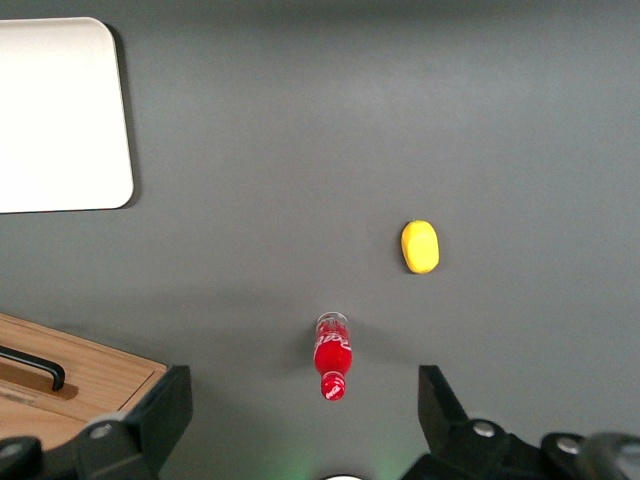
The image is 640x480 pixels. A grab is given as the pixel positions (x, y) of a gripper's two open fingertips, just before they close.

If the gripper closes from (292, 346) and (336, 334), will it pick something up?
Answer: No

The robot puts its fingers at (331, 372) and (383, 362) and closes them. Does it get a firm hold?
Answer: No

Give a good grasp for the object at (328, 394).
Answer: [[309, 361], [359, 391]]

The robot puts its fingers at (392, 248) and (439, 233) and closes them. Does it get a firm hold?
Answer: Yes

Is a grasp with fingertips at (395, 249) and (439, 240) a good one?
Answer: Yes

